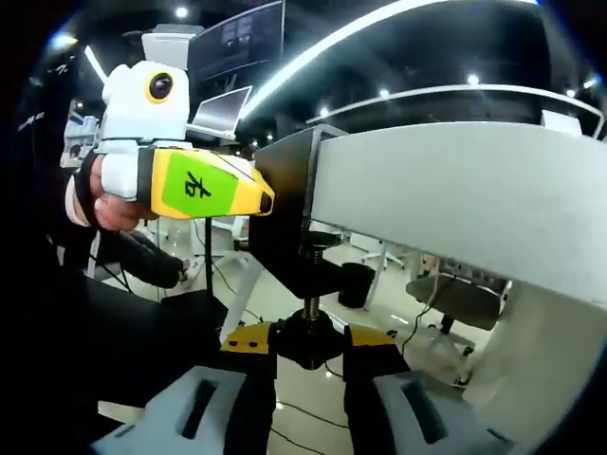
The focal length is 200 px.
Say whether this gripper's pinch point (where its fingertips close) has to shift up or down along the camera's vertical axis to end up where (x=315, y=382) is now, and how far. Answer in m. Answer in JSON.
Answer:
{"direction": "down", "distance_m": 0.594}

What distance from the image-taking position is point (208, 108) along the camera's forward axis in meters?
0.713

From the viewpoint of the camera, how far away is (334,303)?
1.417m

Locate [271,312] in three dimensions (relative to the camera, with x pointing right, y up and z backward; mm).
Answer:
(-258, -530, -1161)

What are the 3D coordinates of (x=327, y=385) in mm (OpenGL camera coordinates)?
(62, -658, -646)

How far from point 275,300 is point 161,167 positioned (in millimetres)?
1400

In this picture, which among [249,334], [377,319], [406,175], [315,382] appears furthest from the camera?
[377,319]

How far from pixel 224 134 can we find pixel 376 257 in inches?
108.26

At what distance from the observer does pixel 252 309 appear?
3.748 feet

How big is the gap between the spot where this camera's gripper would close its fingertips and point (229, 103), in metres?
0.869

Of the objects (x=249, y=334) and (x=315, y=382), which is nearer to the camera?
(x=249, y=334)

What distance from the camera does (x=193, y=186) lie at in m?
0.056

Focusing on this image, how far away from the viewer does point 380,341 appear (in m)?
0.080

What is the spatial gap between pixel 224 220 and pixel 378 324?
1333mm

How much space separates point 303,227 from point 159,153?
0.058 metres

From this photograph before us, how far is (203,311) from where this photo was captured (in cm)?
88.2

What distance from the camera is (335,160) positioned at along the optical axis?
4.7 cm

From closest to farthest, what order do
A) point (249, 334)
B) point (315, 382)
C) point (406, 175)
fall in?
point (406, 175)
point (249, 334)
point (315, 382)

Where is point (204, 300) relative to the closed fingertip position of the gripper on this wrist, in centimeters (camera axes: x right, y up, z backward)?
(-63.3, -36.3, -84.6)

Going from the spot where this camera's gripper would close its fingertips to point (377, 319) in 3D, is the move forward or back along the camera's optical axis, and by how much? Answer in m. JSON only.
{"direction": "forward", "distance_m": 1.093}

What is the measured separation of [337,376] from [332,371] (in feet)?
0.130

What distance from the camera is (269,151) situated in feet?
0.245

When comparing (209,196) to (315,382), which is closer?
(209,196)

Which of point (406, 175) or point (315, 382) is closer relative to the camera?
point (406, 175)

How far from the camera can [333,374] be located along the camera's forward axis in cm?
71.1

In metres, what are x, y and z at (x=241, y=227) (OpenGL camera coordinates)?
(-0.526, 0.008, -1.412)

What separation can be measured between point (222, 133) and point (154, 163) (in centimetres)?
69.8
